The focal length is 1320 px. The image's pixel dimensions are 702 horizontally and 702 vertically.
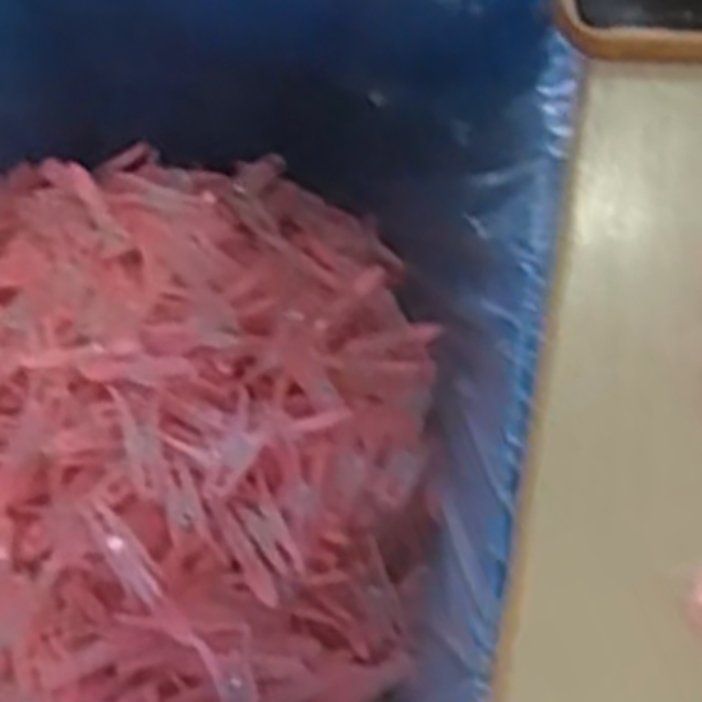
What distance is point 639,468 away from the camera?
354mm

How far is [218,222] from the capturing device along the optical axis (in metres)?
1.02

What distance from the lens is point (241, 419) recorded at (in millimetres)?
864

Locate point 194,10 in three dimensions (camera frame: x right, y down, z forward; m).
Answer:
(-0.122, -0.265, 1.012)

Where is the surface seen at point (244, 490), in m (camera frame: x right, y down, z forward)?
(-0.068, 0.089, 0.849)

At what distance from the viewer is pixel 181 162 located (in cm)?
111.3

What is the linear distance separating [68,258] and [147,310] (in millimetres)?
78

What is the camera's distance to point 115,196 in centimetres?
100.7

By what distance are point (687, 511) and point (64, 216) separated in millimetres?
726

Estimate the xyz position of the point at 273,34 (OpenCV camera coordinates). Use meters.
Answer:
(-0.061, -0.245, 1.013)

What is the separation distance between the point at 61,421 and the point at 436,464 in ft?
0.82

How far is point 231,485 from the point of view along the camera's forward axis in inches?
32.65

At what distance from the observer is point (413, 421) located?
90.7 cm

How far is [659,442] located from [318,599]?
51.9 centimetres

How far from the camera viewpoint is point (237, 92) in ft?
3.48

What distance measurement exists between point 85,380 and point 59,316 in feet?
0.18

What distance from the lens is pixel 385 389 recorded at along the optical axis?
92.1 cm
